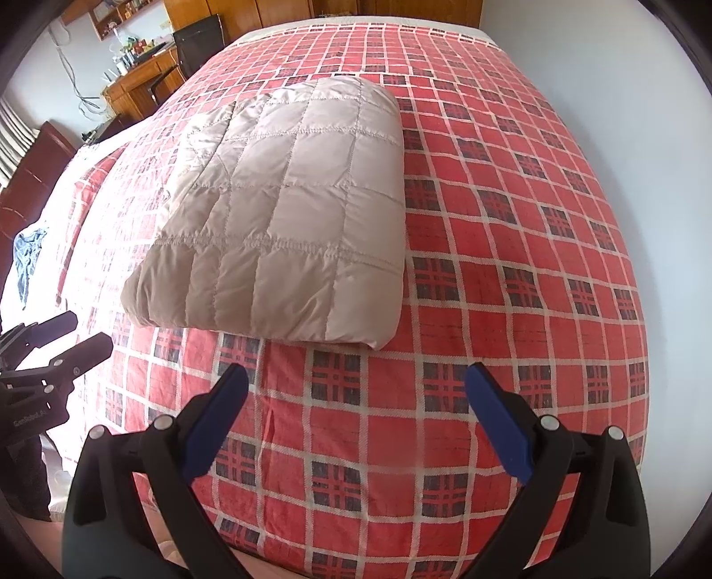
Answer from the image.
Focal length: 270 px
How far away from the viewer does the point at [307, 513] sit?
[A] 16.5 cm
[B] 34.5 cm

[A]

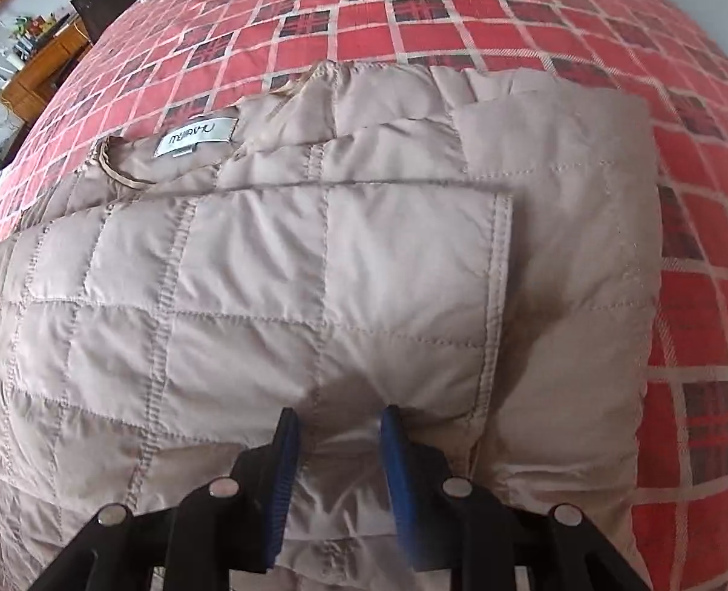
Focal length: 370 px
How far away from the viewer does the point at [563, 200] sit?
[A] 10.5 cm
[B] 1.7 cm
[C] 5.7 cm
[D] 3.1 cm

[A]

